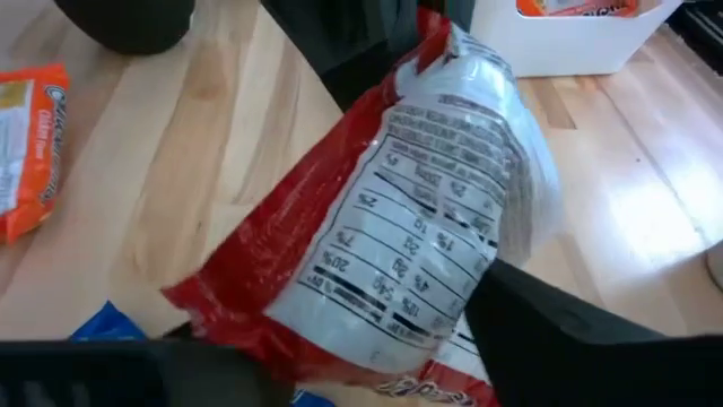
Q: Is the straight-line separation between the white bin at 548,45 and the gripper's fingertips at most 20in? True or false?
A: True
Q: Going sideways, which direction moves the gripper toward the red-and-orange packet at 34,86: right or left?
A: left
